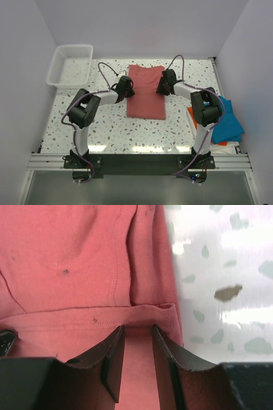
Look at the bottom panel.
(1) How far must you still advance to be level with the shirt at pixel <64, 256>? Report lengths in m. Leave out the unit.
Solution: 0.056
(2) Relative to the gripper, how far over to the left or right is the shirt at pixel <64, 256>? Report lengths in m. Leave out the unit. Use signs: + is right.
Solution: -0.069
